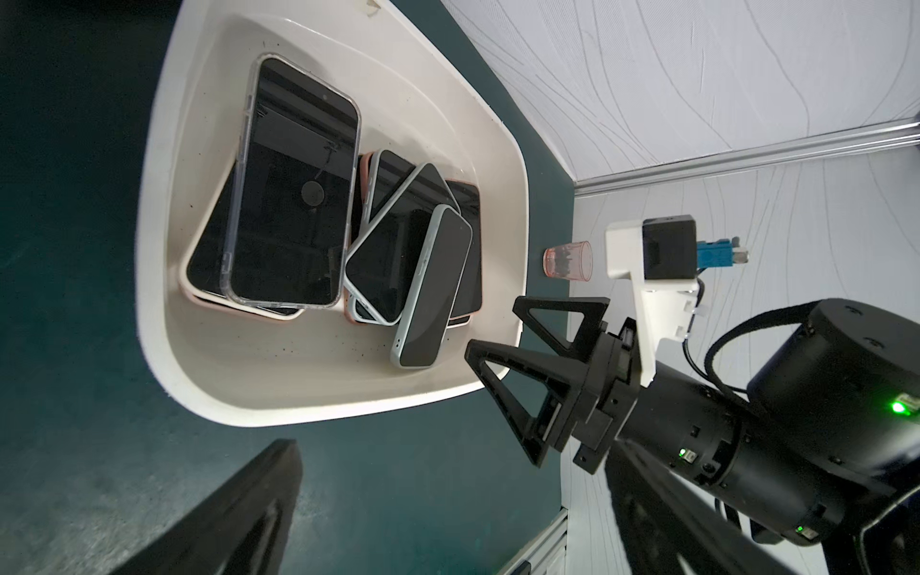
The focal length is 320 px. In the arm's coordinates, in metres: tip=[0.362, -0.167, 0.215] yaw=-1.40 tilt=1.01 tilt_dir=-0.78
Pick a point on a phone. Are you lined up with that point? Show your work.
Phone: pixel (448, 238)
Where the gripper would land, going straight down: (226, 370)
Offset right in the image ≈ 0.185 m
Offset up in the image ≈ 0.101 m
Image right, in the arm's axes = (cos(yaw), sin(yaw)) = (cos(-1.40), sin(-1.40)) = (0.170, -0.985)
Image up, in the arm's axes = (-sin(yaw), cos(yaw)) = (0.985, 0.170)
Move = offset right × image right + offset up × image up = 0.185 × (0.170, -0.985) + 0.101 × (0.985, 0.170) = (0.131, -0.165) m
Goal = tip + move = (0.362, -0.167) + (0.131, -0.165) = (0.493, -0.332) m
Distance to move = √(0.131² + (-0.165)²) = 0.211 m
Lined up (within 0.02 m)? 0.211 ≥ 0.02, so no
